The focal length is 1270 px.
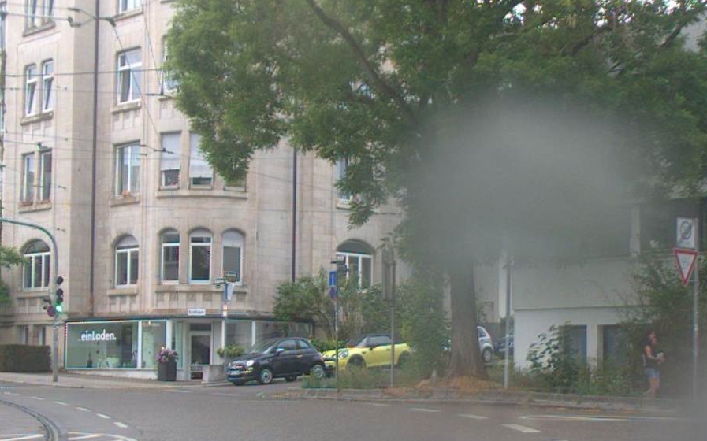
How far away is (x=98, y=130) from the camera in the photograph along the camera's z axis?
54.6 m

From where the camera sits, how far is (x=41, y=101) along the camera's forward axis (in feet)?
183

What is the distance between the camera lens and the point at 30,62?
56534mm

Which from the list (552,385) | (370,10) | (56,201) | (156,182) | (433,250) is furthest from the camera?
(56,201)

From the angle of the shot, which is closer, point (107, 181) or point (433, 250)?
point (433, 250)

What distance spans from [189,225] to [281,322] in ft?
17.7

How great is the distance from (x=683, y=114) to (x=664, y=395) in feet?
19.3

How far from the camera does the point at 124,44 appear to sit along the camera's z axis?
2118 inches

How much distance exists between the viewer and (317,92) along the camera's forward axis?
33852 millimetres

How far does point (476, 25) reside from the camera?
2621 cm

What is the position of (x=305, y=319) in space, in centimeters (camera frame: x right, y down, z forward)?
(-192, 378, 5111)

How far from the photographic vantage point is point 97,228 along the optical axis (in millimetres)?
54145

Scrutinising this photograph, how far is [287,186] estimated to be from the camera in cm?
5273

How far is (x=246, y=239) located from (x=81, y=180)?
8246 millimetres

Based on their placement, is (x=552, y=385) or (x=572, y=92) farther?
(x=552, y=385)

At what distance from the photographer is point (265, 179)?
5195 centimetres

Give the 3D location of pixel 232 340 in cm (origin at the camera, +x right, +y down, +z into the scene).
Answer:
(-531, 499, 5550)

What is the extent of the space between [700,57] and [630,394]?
283 inches

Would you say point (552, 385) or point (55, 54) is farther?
point (55, 54)

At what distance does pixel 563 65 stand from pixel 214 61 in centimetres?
1071

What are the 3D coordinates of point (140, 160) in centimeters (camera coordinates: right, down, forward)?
(-874, -233, 5288)

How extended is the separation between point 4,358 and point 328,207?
14363 millimetres

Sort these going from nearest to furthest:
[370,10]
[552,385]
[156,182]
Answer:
[370,10]
[552,385]
[156,182]
